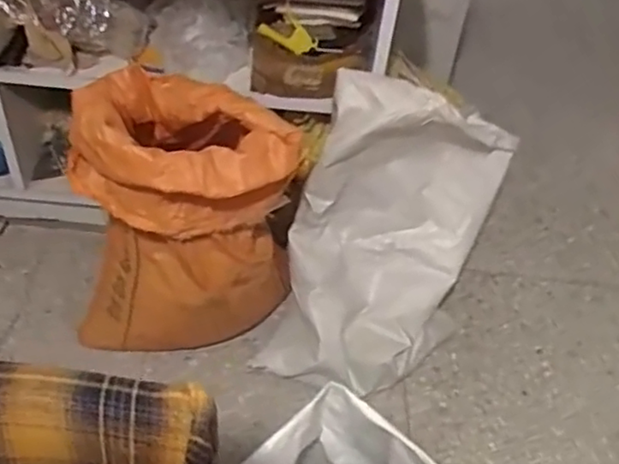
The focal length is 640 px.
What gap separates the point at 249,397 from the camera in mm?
1335

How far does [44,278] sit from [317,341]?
673 millimetres

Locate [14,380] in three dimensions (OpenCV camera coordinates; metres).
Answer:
(-0.176, 0.089, 0.373)

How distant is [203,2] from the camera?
4.588ft

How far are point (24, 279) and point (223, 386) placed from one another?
0.551 m

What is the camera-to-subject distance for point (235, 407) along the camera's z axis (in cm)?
128.1

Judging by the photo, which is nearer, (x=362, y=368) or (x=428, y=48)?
(x=362, y=368)

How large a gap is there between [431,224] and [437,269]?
0.096 metres

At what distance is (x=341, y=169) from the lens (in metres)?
1.296

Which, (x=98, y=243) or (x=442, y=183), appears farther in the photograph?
(x=98, y=243)

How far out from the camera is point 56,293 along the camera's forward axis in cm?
148.6

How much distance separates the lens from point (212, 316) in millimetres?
1289

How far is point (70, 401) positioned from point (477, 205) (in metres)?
1.173

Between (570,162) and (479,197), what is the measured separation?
738 millimetres

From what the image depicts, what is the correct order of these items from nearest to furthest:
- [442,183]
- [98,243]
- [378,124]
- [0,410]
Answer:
[0,410] → [378,124] → [442,183] → [98,243]

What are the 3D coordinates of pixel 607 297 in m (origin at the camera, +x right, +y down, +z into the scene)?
(0.752, 0.166, 1.673)

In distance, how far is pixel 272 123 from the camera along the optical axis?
1.069 meters

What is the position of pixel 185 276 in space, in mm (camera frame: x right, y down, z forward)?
(-231, 82, 1181)

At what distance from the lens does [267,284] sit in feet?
4.341

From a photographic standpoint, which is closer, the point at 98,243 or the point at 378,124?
the point at 378,124

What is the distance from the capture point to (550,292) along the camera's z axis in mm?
1652

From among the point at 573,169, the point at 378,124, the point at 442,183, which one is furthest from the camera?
the point at 573,169

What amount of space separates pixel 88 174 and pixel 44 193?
0.538 meters
